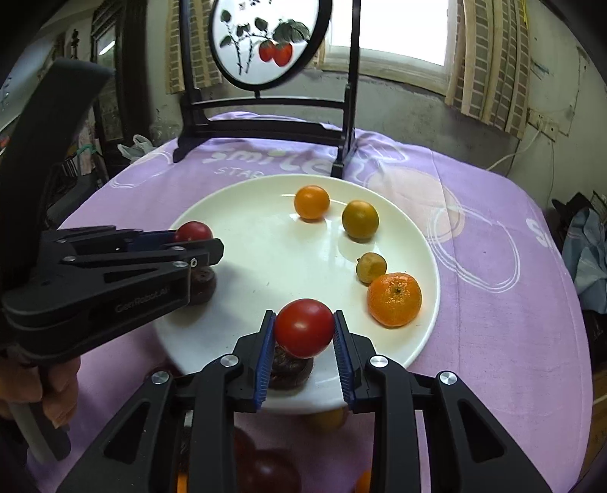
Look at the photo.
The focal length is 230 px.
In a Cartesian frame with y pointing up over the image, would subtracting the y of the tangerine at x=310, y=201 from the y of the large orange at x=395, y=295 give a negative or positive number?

negative

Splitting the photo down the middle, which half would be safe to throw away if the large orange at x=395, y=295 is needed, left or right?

left

